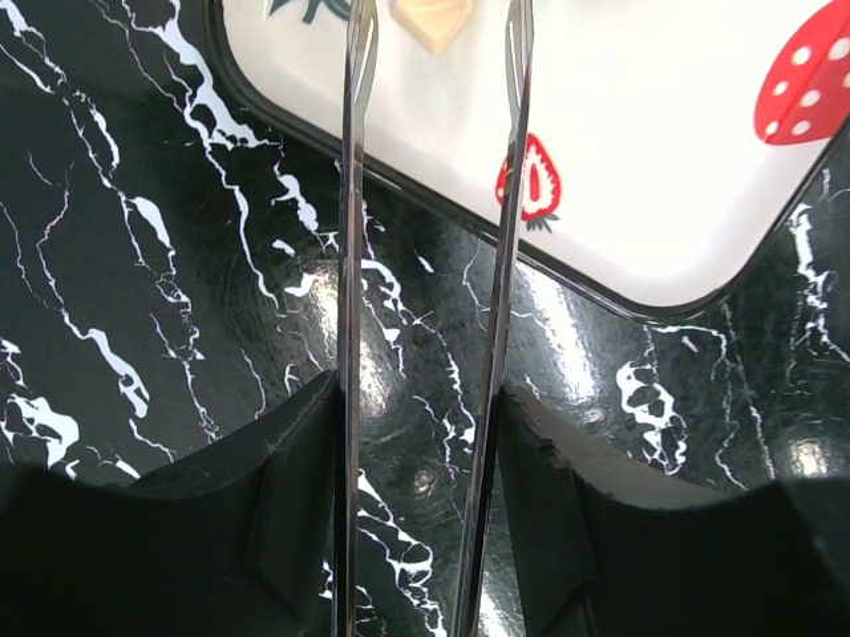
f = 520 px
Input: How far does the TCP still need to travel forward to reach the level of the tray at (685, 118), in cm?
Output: Approx. 13.9 centimetres.
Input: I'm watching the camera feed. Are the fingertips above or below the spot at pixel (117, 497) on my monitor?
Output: Above.
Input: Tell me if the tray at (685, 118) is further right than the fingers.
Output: Yes.
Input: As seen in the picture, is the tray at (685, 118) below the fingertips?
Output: No.
